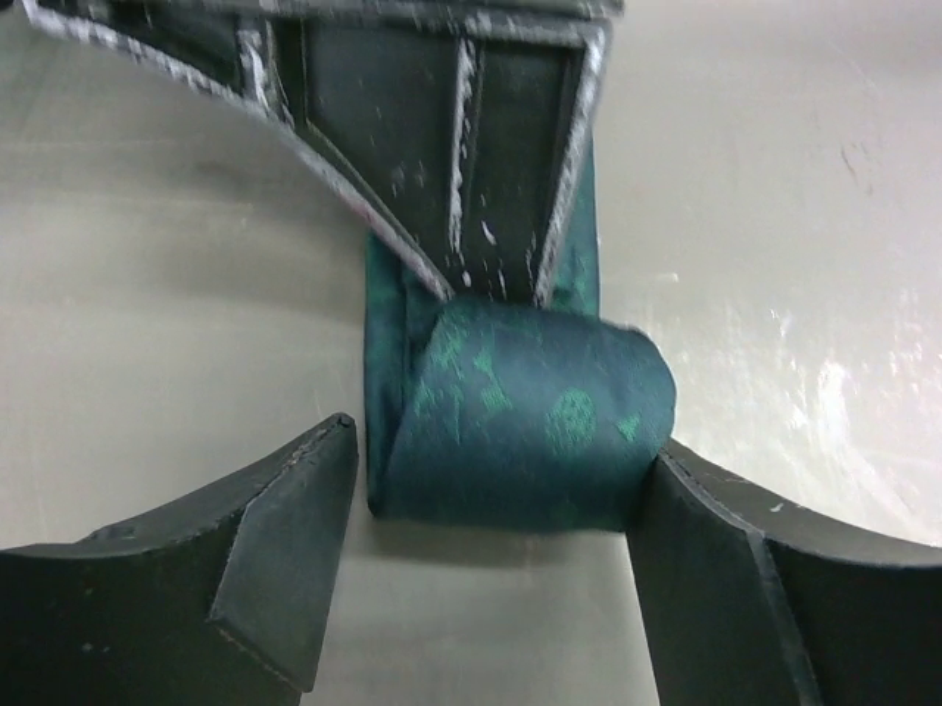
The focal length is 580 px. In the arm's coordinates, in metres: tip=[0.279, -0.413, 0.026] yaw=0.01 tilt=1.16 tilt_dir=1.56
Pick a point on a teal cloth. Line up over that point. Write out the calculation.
Teal cloth: at (518, 418)
Going straight down, the gripper lands at: (482, 427)
Offset right in the picture: about 0.006 m
Offset up in the picture: about -0.004 m
Picture right, in the arm's axes = (cos(yaw), sin(yaw)) = (cos(0.01), sin(0.01)) = (1.000, 0.010)
Picture up, in the arm's axes = (-sin(yaw), cos(yaw)) = (-0.010, 1.000)
Move = offset right * picture right + offset up * picture up = 0.006 * (1.000, 0.010) + (-0.004) * (-0.010, 1.000) = (0.006, -0.004) m
Target = tip + move = (0.279, -0.413) + (0.006, -0.004) = (0.285, -0.417) m
Distance to move = sqrt(0.006^2 + (-0.004)^2) = 0.007 m
Lined up to begin with (within 0.02 m)? 0.007 < 0.02, so yes
